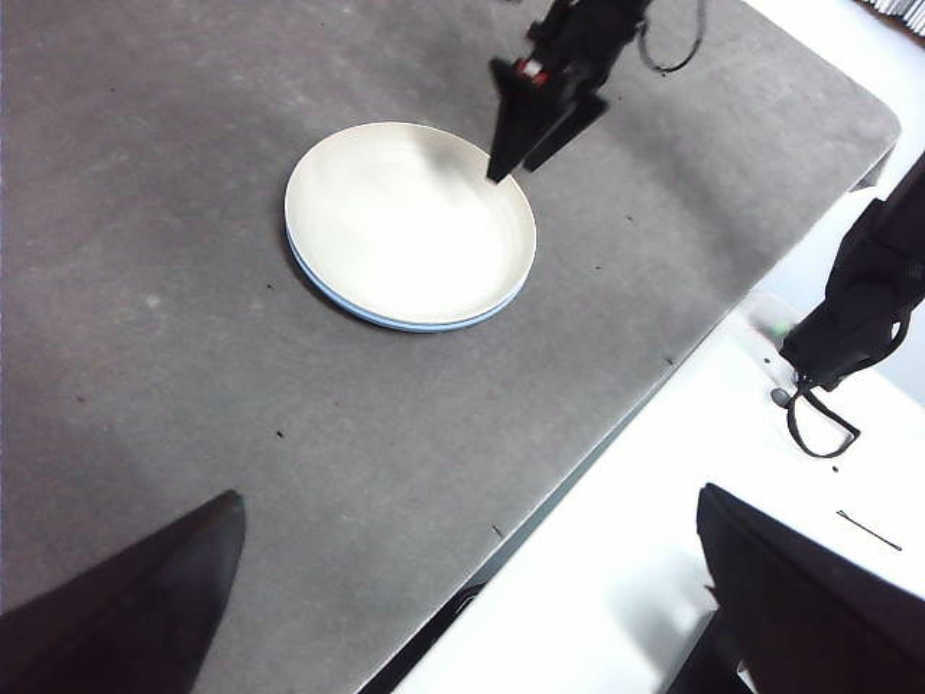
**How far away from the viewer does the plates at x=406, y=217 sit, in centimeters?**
around 55.6 cm

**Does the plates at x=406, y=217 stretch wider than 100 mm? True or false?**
true

